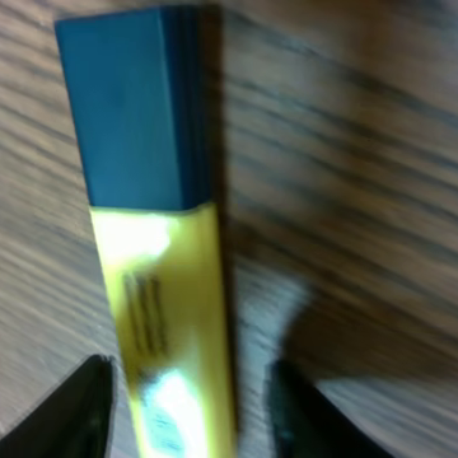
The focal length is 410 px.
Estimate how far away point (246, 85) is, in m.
0.076
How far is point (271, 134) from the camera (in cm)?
7.8
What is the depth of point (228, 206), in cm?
8.7
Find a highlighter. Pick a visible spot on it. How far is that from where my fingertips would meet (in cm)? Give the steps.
Where the fingertips would meet: at (193, 378), depth ≈ 9.5 cm
Highlighter: at (130, 51), depth ≈ 6.5 cm
Ahead = object depth - fingertip depth = 6.5 - 9.5 = -3.0 cm
Right of the fingertips ≈ -1.0 cm
Down from the fingertips ≈ -6.2 cm
Distance = √(ahead² + right² + down²) = √((-3.0)² + (-1.0)² + (-6.2)²) = 7.0 cm
